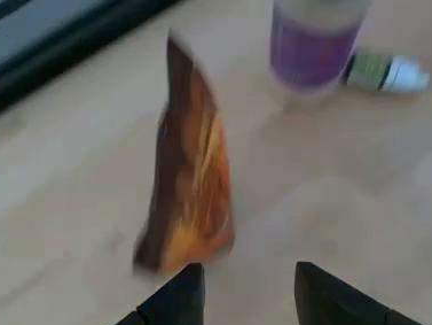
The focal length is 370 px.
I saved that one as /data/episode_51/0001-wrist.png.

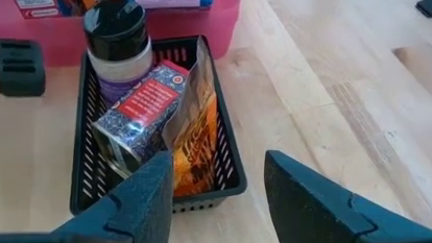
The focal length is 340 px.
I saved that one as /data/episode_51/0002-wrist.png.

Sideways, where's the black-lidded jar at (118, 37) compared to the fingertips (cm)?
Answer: left: 5.5cm
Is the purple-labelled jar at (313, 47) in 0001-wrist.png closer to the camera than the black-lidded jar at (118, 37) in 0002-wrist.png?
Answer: yep
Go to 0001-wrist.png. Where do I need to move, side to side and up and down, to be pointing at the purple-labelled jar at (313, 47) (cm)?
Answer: right: 4.0cm, up: 6.9cm
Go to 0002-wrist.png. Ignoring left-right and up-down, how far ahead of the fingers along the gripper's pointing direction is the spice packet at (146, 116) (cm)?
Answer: around 12.0cm
